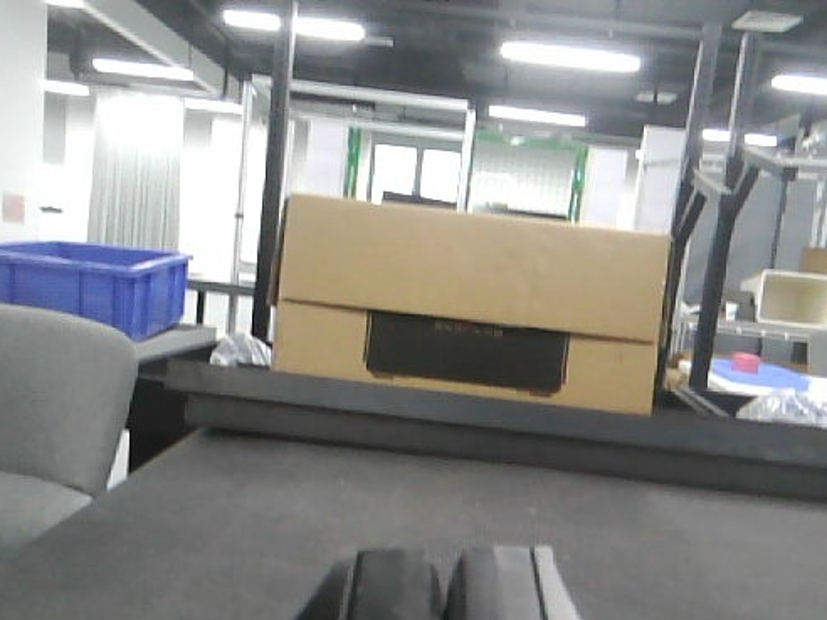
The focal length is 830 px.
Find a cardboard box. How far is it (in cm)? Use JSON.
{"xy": [495, 306], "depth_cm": 92.9}
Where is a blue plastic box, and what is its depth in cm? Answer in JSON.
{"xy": [130, 289], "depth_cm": 142.8}
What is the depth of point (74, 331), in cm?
116.6
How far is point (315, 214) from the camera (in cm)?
92.6
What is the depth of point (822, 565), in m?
0.732
